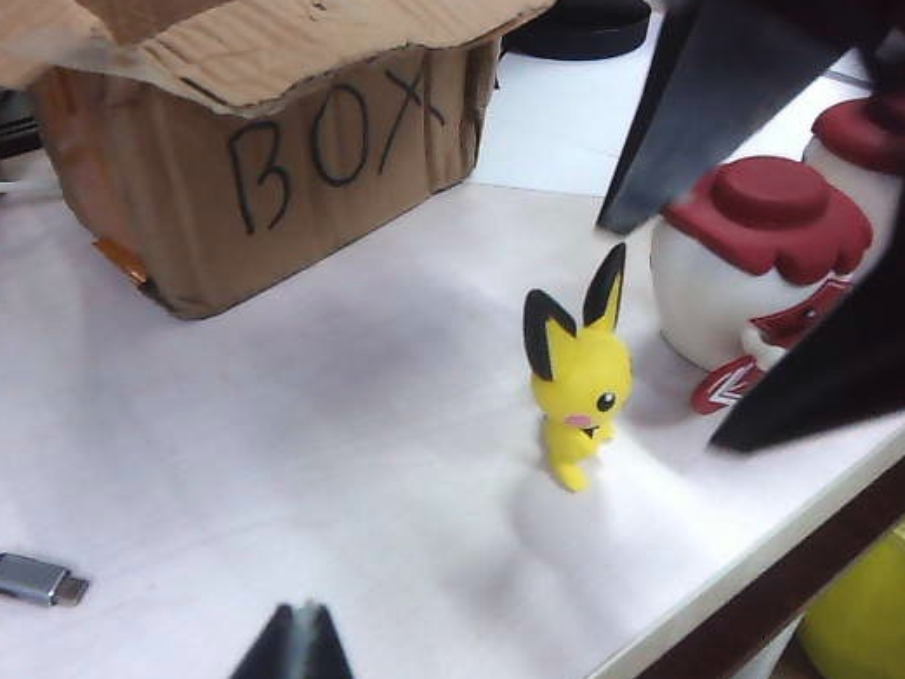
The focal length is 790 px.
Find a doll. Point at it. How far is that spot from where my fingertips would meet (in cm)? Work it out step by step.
Where the fingertips would meet: pixel (305, 632), depth ≈ 9.5 cm
Doll: pixel (579, 370), depth ≈ 23.2 cm
Forward = object depth - fingertip depth = 23.2 - 9.5 = 13.7 cm
Right of the fingertips ≈ 6.7 cm
Down from the fingertips ≈ -2.2 cm
Distance = √(forward² + right² + down²) = √(13.7² + 6.7² + (-2.2)²) = 15.4 cm
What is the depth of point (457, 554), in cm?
23.8
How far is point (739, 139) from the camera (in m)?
0.21
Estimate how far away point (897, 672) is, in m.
0.74
